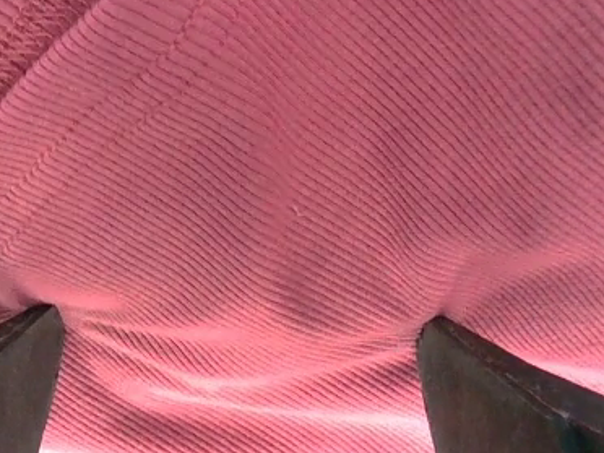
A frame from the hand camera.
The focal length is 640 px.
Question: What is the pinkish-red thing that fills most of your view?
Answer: It is a piece of fabric, possibly a garment.

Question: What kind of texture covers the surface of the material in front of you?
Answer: It has fine, closely spaced parallel ribs running across it.

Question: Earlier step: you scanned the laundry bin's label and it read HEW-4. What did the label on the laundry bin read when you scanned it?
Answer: The laundry bin's label read HEW-4.

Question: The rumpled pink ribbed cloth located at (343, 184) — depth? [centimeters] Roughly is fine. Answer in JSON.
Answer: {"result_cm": 12}

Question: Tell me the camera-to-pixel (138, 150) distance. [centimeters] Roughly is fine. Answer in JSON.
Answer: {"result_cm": 11}

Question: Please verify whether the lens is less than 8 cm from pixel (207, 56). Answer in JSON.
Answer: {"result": false}

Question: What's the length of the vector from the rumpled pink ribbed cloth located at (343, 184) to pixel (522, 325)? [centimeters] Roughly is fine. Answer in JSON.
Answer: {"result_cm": 5}

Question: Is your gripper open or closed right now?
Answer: Your gripper is open, with its two fingers apart.

